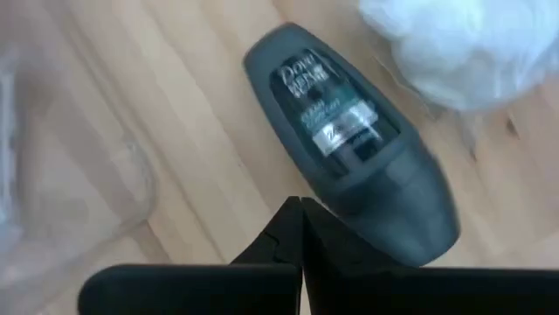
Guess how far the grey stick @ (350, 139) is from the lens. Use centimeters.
10.5

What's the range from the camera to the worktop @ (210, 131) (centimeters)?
14.7

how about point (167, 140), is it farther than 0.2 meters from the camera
nope

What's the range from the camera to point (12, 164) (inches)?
5.9

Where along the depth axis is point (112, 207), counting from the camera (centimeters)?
15.9

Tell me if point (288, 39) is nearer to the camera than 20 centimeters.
yep

